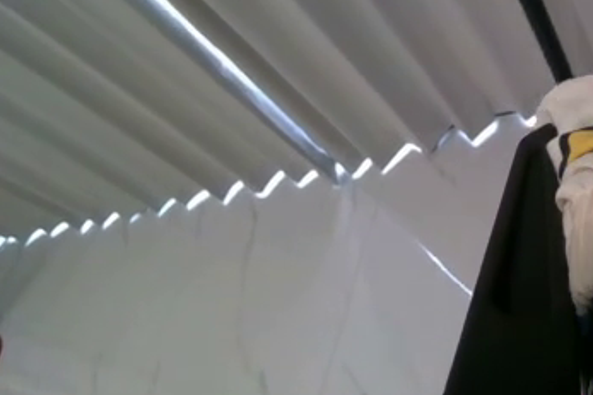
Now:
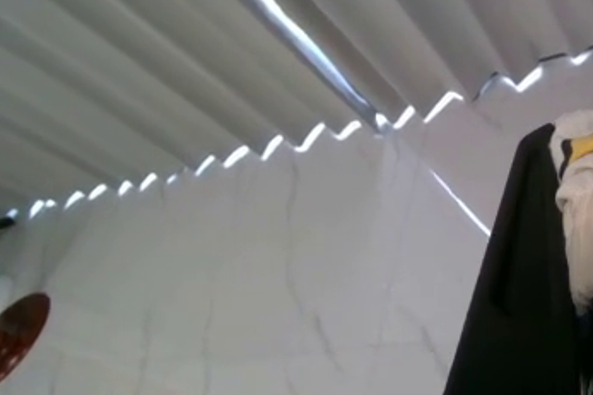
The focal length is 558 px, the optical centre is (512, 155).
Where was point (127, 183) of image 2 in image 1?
[89, 222]
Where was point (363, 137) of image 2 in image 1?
[321, 186]
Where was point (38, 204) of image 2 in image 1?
[0, 240]
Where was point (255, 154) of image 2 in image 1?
[216, 199]
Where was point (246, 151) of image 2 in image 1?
[208, 195]
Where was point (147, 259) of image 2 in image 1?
[104, 302]
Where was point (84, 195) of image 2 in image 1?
[46, 233]
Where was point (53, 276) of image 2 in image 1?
[11, 311]
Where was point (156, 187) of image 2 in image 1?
[118, 226]
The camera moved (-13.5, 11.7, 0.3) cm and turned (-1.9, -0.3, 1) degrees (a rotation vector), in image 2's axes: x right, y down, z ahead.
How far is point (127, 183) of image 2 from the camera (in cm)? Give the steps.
In image 1: (89, 222)
Lens distortion: too large to triangulate
Depth ~ 246.6 cm
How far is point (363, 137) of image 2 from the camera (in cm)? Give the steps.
In image 1: (321, 186)
Lens distortion: small
Without the rotation = (321, 186) rotated by (1.9, 0.3, -1) degrees = (325, 171)
Shift in x = 325 - 363 = -38 px
Pixels from centre = 325 - 512 = -187 px
Depth = (focal length * move right - pixels from centre * move ahead) / shift = (558 * (-13.5) - (-187) * 0.3) / (-38) = (-7533 - (-56.1)) / (-38) = -7476.9 / (-38) = 196.8 cm
